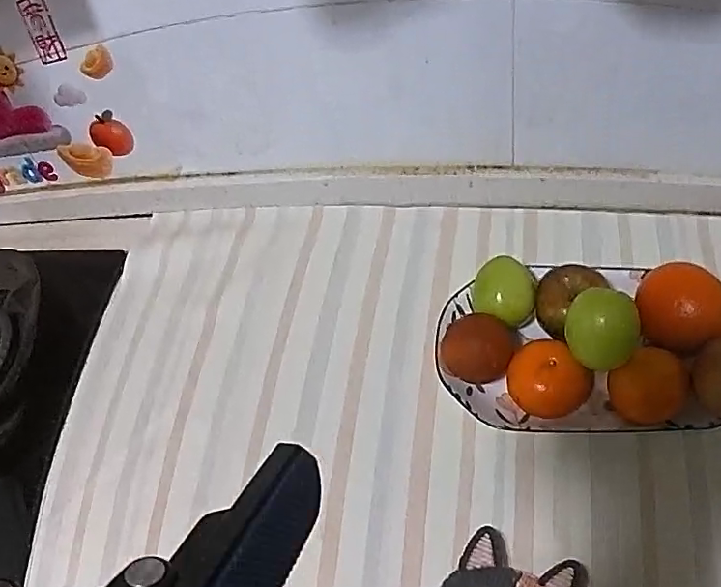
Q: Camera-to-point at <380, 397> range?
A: 19.2 inches
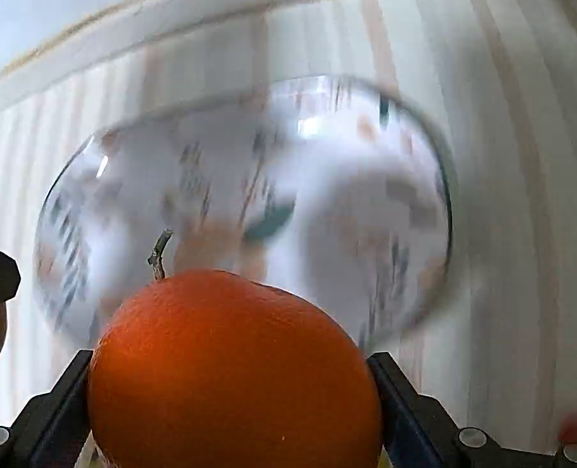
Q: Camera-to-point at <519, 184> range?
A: 8.0 inches
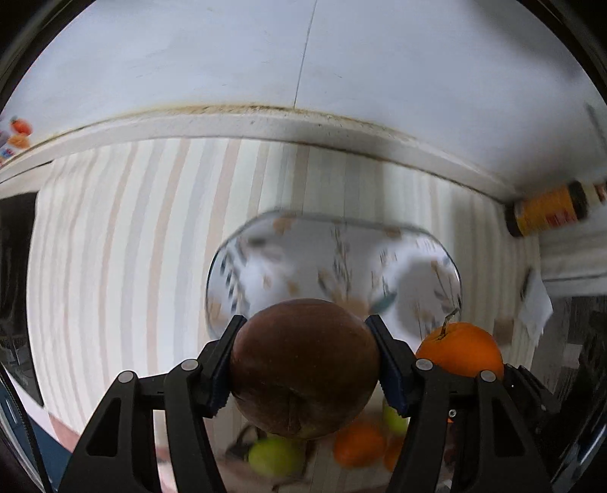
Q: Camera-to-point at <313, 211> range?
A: 9.4 inches
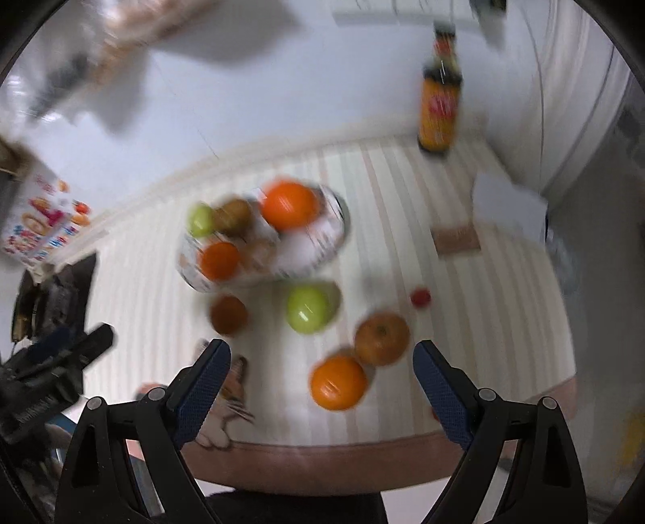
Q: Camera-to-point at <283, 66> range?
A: 10.6 inches
